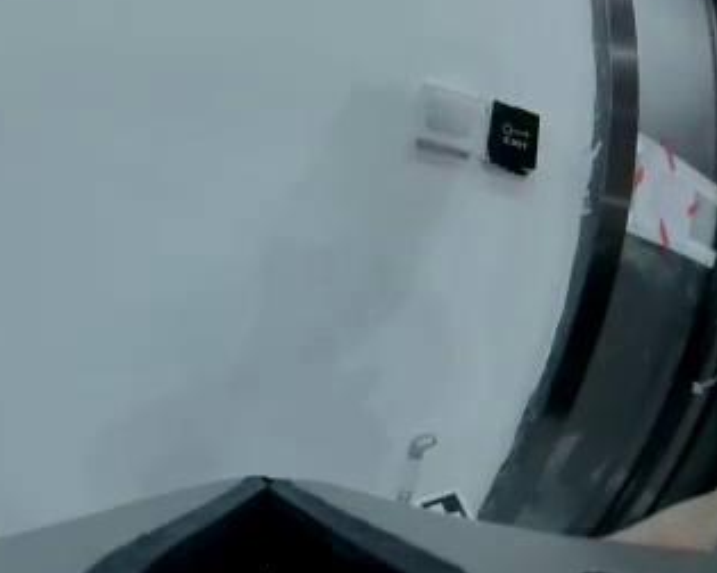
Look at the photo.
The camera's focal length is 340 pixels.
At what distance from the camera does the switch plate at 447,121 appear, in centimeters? 47.2 centimeters.
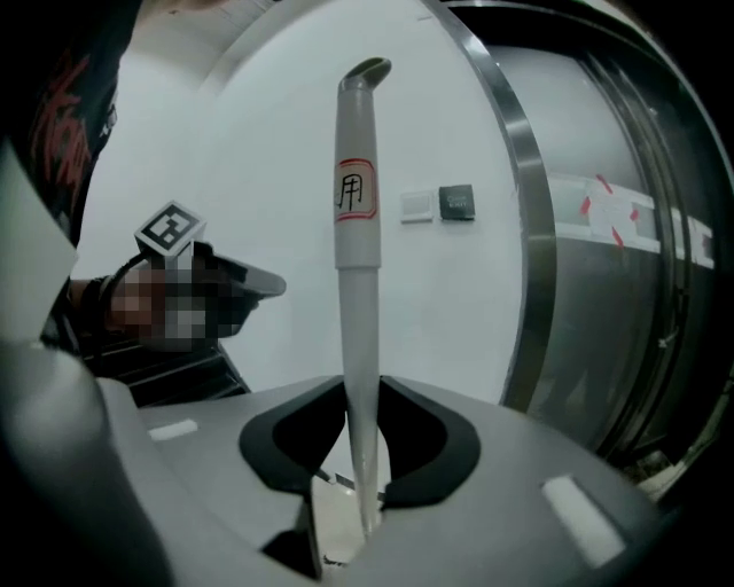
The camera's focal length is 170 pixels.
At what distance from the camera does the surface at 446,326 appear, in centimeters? 43.0 centimeters.
